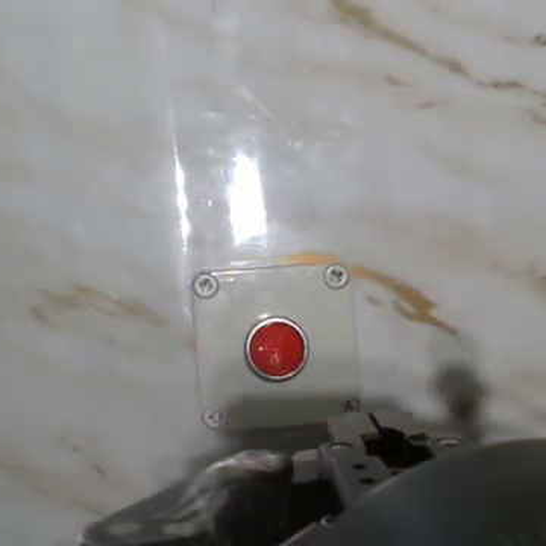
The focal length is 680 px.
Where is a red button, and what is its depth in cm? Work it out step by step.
Position in the image: (278, 342)
Edge pixels: (277, 319), (277, 379)
Apparent size = 379 - 319 = 60 px
Physical size: about 2.7 cm
Distance = focal length * physical size / apparent size = 680 * 2.7 / 60 = 30.6 cm
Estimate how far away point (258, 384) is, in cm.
30.7
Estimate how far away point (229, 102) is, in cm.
39.6
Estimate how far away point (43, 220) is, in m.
0.390
